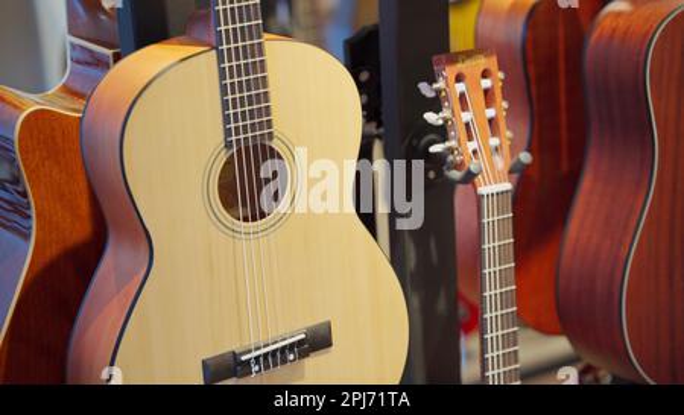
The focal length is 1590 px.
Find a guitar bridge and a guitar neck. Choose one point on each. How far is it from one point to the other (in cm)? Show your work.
Guitar bridge: pixel (268, 354), depth ≈ 200.8 cm
Guitar neck: pixel (499, 288), depth ≈ 206.5 cm
Difference in the image plane ≈ 30.8 cm
Depth difference = 206.5 - 200.8 = 5.7 cm
Straight-line distance = sqrt(difference in the image plane^2 + depth difference^2) = sqrt(30.8^2 + 5.7^2) = 31.3 cm
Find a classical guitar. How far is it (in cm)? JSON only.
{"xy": [491, 189], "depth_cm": 202.9}
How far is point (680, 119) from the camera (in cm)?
222.2
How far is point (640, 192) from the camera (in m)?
2.218
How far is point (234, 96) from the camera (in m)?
1.945
